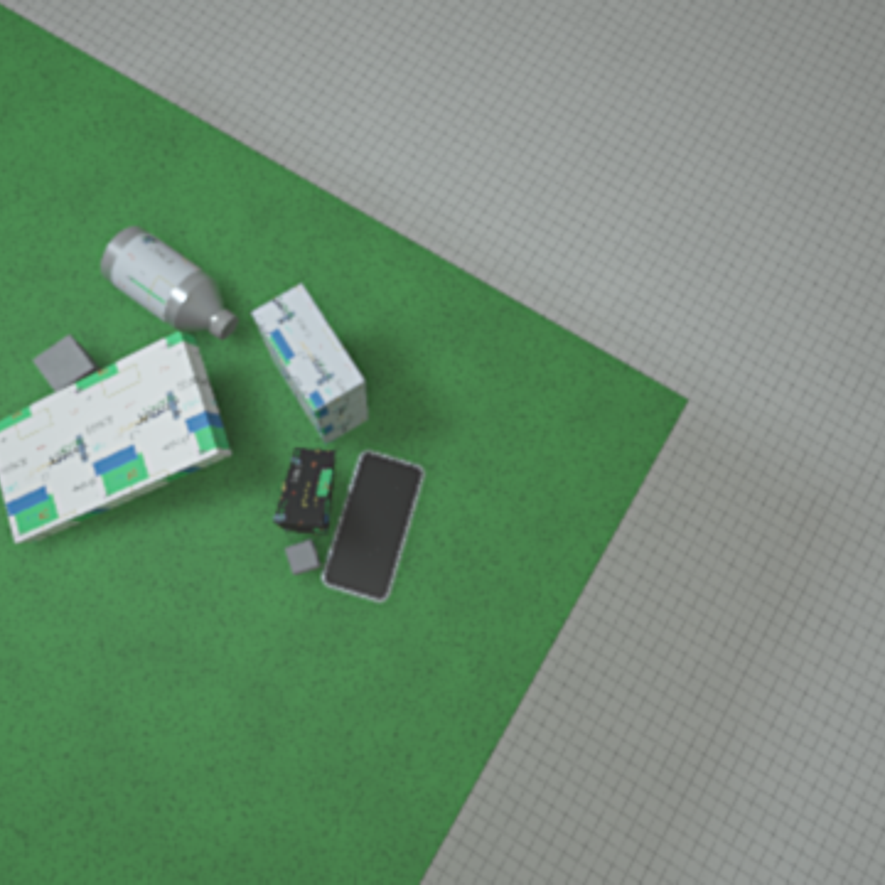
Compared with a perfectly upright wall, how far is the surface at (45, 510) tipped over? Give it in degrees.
70°
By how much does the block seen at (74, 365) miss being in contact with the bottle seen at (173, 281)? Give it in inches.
2.8 inches
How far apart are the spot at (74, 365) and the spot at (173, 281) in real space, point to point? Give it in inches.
5.3 inches
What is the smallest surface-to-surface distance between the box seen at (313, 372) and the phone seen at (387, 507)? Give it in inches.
1.2 inches
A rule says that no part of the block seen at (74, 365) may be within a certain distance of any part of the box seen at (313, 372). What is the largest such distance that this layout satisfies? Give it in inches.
7.2 inches
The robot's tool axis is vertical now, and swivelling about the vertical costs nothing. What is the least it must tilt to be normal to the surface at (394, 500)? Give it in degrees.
0°
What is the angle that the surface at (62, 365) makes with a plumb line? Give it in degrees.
90°
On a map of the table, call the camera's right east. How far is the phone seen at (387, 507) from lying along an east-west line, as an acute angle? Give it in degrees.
74°
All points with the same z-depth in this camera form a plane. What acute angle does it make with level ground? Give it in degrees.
13°
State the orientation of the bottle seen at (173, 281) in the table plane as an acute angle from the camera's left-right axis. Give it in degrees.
35°
